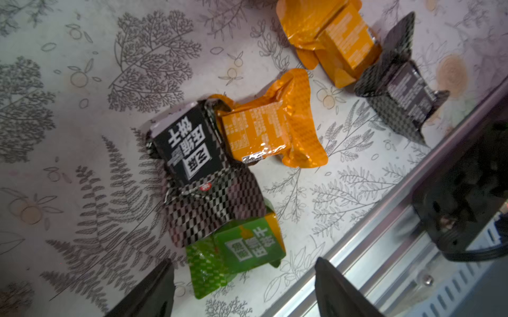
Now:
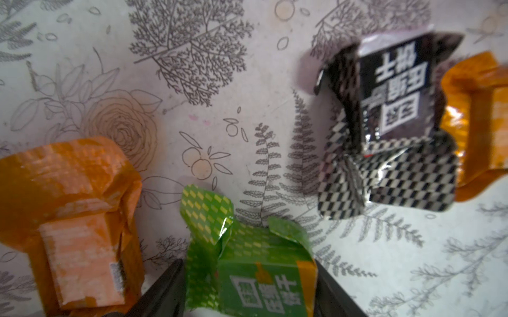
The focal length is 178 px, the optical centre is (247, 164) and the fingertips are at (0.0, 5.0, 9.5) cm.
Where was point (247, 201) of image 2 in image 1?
[83, 231]
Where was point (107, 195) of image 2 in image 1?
out of view
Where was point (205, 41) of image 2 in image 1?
[11, 111]
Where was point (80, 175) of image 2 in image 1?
out of view
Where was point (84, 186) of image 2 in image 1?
out of view
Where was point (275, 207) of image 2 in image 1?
[110, 229]
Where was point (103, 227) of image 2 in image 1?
out of view
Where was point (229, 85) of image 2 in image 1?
[43, 141]
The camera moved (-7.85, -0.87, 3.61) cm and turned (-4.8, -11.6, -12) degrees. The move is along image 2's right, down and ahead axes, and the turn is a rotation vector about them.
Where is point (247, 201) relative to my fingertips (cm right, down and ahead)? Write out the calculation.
Same point in image 1: (83, 231)
Lens distortion: small
Corrected for the turn = (83, 231) rotated by (4.8, 11.6, 12) degrees = (135, 180)
Parallax in x = 135 - 247 = -112 px
Pixels from centre = 135 - 247 = -112 px
Depth = (focal length * move right - pixels from centre * move ahead) / parallax = (178 * (-7.85) - (-112) * 3.61) / (-112) = (-1397.3 - (-404.32)) / (-112) = -992.98 / (-112) = 8.9 cm
Right of the camera = (x - centre x) * depth / focal length = (247 - 247) * 8.9 / 178 = 0.0 cm
Down from the camera = (y - centre y) * depth / focal length = (201 - 164) * 8.9 / 178 = 1.9 cm
Offset = (right, down, depth) - fingertips = (0.0, 1.9, 8.9) - (0.0, 5.0, 9.5) = (0.0, -3.1, -0.6) cm
Between the fingers? no
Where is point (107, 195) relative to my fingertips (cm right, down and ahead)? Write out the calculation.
Same point in image 1: out of view, so can't triangulate
Depth ~ 8.2 cm
Right of the camera = (x - centre x) * depth / focal length = (107 - 247) * 8.2 / 178 = -6.4 cm
Down from the camera = (y - centre y) * depth / focal length = (195 - 164) * 8.2 / 178 = 1.4 cm
Offset = (right, down, depth) - fingertips = (-6.4, 1.4, 8.2) - (0.0, 5.0, 9.5) = (-6.4, -3.6, -1.3) cm
Between the fingers? no
